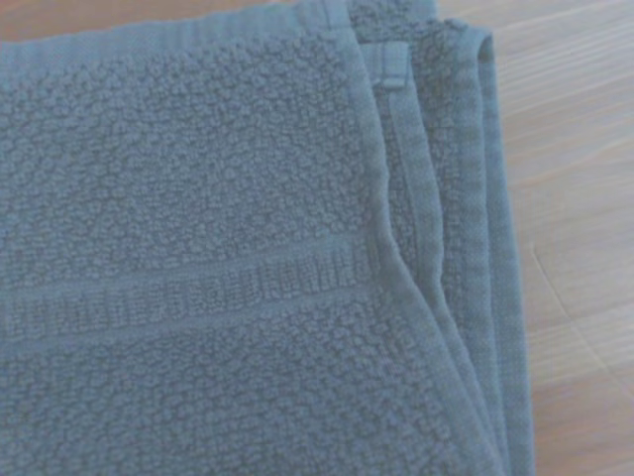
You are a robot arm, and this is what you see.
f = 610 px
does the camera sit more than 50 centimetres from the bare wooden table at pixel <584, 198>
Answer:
No.
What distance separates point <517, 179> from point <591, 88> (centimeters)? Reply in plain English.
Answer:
Just about 4.0 centimetres.
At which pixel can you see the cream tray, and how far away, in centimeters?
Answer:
I can't tell, because I don't see any cream tray.
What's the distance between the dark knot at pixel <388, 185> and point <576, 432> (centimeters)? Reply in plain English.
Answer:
I can't answer that: there isn't a dark knot in the photo.
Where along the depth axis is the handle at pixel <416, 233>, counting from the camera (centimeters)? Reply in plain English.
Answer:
I don't see a handle.
